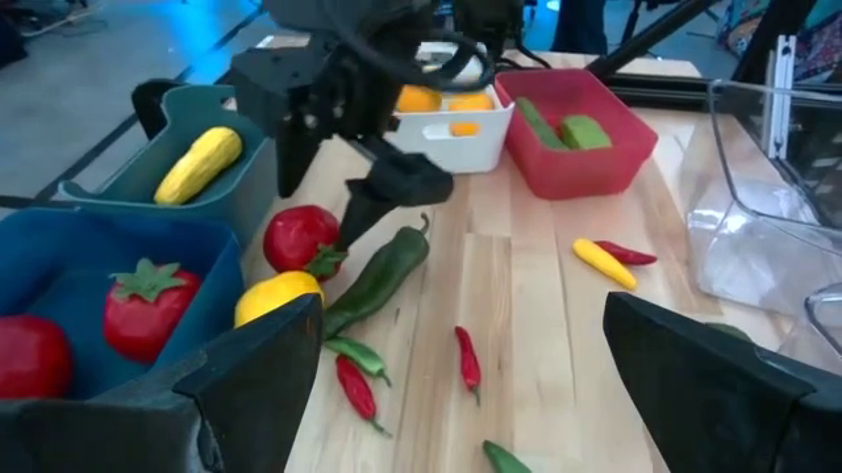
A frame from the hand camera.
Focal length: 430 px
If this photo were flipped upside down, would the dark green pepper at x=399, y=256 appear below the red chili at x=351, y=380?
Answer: Yes.
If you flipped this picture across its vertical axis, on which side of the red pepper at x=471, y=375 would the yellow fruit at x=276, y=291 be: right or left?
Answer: Right.
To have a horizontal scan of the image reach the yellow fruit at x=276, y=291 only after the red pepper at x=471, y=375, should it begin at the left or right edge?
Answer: Right.
